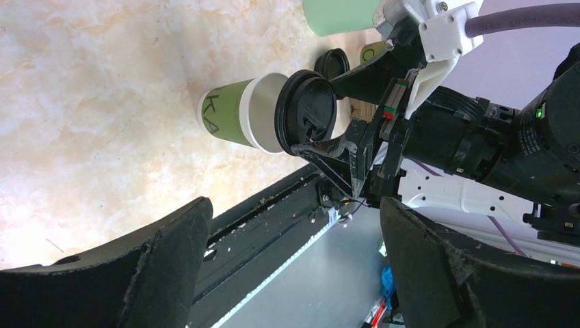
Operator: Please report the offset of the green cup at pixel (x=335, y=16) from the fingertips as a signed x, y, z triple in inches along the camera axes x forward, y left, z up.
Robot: 13.2, -2.6, 10.3
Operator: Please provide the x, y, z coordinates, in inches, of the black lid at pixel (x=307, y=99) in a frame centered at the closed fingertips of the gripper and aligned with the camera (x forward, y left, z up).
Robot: 5.4, -0.5, 3.2
